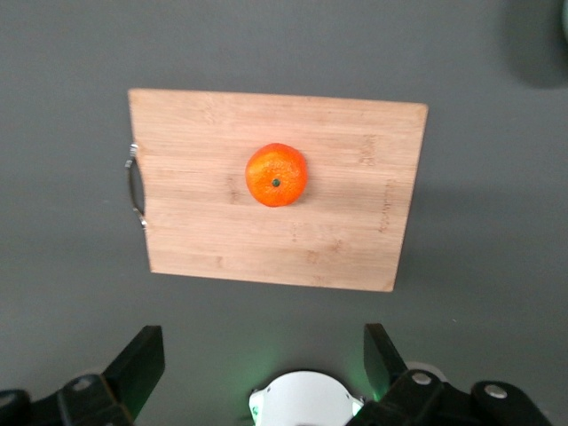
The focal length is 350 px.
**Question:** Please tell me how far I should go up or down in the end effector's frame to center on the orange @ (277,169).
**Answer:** 9.4 centimetres up

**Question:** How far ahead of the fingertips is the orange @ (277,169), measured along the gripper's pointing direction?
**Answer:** 19.8 centimetres

